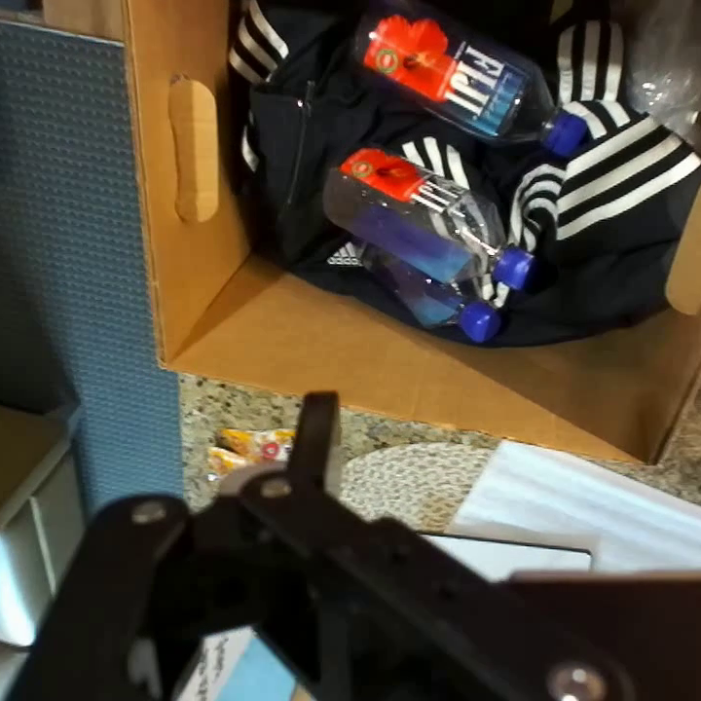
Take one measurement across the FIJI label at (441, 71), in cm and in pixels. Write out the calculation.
Actual span: about 4.3 cm
Edges: (427, 97), (459, 42)
Span in pixels = sqrt((459 - 427)^2 + (97 - 42)^2) = 64 px
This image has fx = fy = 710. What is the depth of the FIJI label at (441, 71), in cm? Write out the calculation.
Distance = focal length * actual span / span in pixels = 710 * 4.3 / 64 = 47.7 cm
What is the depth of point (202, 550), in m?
0.109
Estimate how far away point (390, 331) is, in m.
0.641
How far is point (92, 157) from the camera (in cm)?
170.2
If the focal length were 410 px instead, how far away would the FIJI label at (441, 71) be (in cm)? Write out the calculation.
Distance = focal length * actual span / span in pixels = 410 * 4.3 / 64 = 27.5 cm
